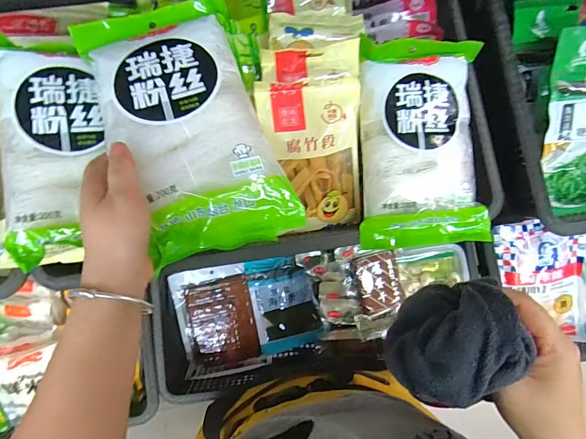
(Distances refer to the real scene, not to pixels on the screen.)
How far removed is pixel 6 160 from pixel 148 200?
0.602ft

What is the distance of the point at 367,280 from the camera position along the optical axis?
603 mm

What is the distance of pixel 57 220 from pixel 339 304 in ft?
1.437

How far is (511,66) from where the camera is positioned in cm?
46.1

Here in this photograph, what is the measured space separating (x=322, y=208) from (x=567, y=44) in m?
0.348

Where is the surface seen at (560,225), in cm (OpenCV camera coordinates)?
(33.2, 0.7, 43.9)

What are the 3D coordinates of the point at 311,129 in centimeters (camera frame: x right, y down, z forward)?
(2.1, -10.4, 41.0)

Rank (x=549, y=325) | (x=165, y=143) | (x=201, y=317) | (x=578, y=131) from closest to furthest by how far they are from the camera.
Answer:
1. (x=549, y=325)
2. (x=165, y=143)
3. (x=578, y=131)
4. (x=201, y=317)

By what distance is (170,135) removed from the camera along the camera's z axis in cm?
30.3

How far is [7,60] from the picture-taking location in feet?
1.173

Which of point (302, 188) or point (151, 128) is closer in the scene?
point (151, 128)

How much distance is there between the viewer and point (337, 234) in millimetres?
473

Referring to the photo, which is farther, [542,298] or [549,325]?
[542,298]

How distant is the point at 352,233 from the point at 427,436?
251 millimetres

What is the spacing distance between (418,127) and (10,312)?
0.716 metres

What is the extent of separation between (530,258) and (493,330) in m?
0.524

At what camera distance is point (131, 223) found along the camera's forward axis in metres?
0.267

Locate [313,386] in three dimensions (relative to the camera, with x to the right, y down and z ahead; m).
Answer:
(0.024, 0.196, 0.416)

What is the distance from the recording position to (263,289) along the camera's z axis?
2.249 ft

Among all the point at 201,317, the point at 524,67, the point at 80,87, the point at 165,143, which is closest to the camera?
the point at 165,143

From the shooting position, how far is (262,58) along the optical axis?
425mm

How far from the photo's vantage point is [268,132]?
1.338ft

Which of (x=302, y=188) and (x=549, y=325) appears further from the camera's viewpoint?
(x=302, y=188)
